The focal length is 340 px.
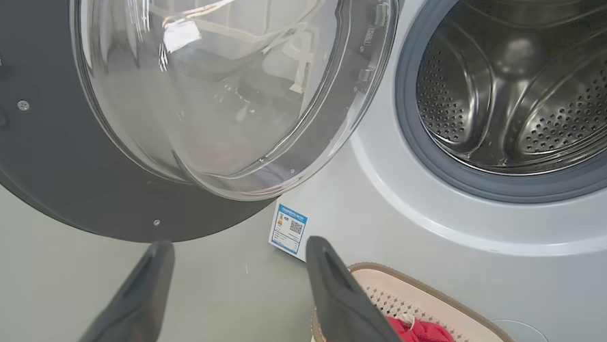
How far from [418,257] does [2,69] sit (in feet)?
2.14

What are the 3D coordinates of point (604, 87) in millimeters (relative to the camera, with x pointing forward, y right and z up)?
(685, 546, 149)

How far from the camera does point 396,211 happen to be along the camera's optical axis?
638 millimetres

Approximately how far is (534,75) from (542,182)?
324 mm

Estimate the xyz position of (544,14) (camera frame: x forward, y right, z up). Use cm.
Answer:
(69.5, 43.9, 28.6)

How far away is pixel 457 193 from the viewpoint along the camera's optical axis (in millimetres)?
575

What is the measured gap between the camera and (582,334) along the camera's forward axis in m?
0.54

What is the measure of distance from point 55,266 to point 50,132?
0.49 meters

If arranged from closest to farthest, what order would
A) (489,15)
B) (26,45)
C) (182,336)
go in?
(26,45), (182,336), (489,15)

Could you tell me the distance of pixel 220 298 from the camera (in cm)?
56.9

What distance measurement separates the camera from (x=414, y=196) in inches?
24.02

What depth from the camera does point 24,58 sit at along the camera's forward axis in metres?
0.16

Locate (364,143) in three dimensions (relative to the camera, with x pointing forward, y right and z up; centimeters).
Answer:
(62.1, 10.7, 4.5)

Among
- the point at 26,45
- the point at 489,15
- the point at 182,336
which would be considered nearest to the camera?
the point at 26,45

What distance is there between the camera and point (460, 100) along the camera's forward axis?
79.2 cm

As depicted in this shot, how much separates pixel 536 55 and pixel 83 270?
37.64 inches

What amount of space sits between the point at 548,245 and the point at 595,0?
0.45m

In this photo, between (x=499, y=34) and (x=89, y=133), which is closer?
(x=89, y=133)

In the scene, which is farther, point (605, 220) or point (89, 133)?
point (605, 220)

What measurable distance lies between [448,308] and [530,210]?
19.8 centimetres

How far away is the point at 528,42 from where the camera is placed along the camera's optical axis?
72.6cm

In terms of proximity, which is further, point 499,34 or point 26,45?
point 499,34

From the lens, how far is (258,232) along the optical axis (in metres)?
0.74
